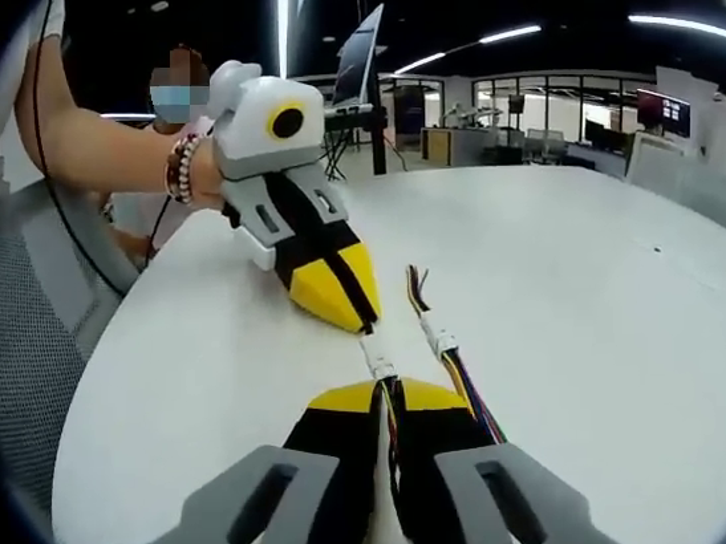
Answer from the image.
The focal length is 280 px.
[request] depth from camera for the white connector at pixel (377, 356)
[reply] 147 mm.
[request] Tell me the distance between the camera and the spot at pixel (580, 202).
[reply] 362 mm.
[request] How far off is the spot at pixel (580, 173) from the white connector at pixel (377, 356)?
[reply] 868 mm.
